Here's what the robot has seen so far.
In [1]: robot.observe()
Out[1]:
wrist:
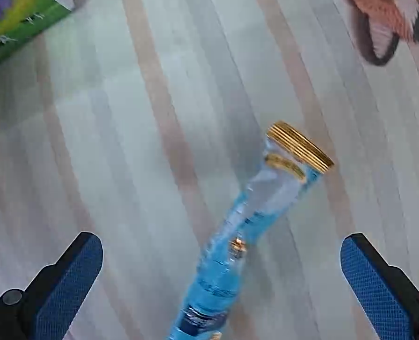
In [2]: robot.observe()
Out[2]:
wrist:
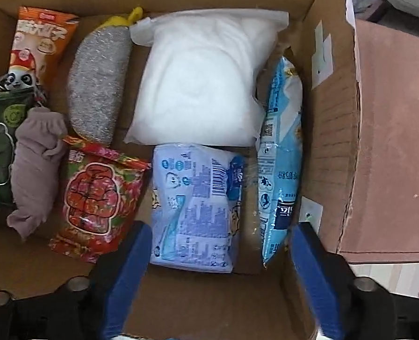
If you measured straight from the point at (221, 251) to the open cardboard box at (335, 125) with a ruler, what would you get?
116 mm.
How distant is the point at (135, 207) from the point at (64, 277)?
85 mm.
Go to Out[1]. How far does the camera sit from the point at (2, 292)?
215 mm.
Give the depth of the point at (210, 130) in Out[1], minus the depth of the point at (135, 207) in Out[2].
-65 mm.
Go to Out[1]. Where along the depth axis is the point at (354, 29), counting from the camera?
156 mm.
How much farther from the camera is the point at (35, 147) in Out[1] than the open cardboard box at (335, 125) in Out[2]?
27 mm.
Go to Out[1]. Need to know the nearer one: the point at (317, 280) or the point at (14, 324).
The point at (14, 324).
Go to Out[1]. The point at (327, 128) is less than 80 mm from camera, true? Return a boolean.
False
